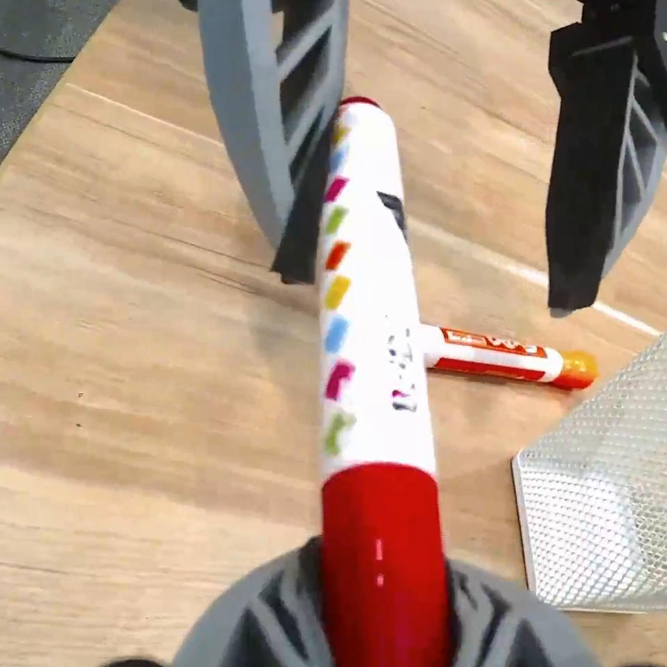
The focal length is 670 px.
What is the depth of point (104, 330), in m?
0.22
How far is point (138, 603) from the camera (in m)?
0.19
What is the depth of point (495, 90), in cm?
46.4
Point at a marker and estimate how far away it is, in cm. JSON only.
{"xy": [385, 575], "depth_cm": 8.5}
